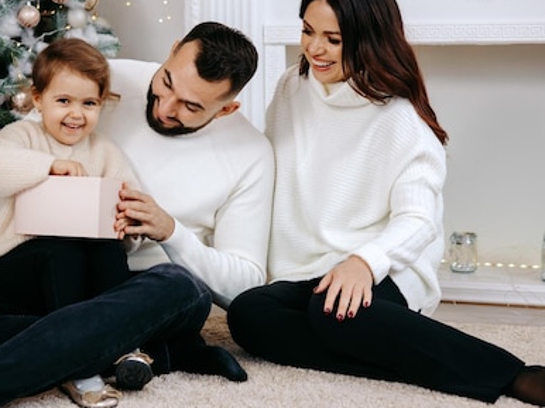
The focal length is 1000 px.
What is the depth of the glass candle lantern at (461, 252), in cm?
287.3
